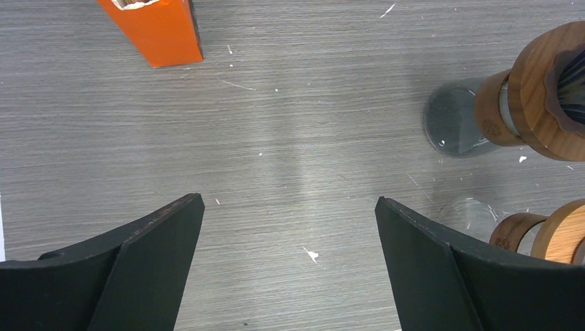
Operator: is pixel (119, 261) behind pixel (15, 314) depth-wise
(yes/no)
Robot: yes
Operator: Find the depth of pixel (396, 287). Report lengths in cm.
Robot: 12.1
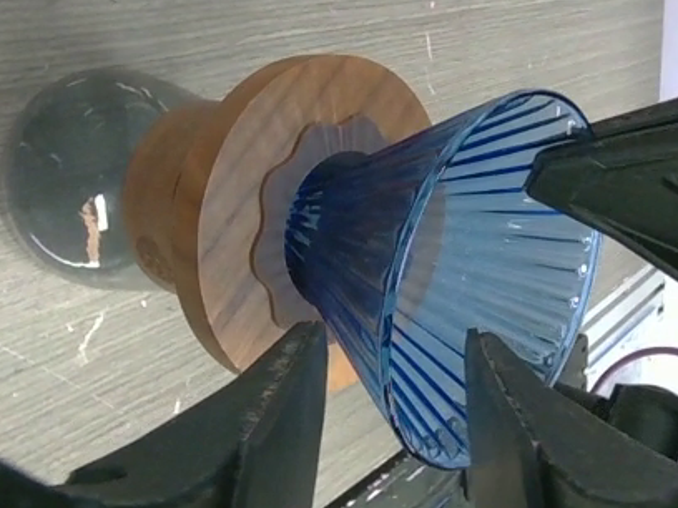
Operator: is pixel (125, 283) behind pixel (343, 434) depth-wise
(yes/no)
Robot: no
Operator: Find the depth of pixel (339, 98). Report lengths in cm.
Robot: 19.8
